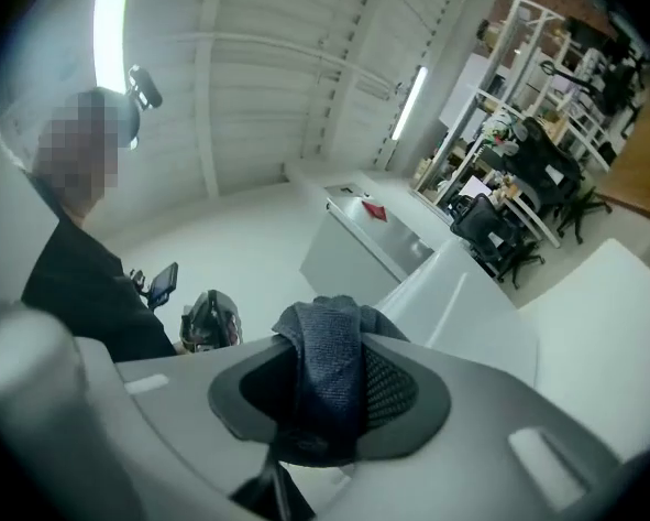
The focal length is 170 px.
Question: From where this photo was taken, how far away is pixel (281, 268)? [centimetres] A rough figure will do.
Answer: 116

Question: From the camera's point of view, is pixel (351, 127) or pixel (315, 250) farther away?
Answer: pixel (351, 127)

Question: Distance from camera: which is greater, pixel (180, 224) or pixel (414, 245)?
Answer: pixel (180, 224)

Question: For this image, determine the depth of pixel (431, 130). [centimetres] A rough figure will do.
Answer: 219

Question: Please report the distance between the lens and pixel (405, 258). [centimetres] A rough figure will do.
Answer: 61

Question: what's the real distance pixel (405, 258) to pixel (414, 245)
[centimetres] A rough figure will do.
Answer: 17

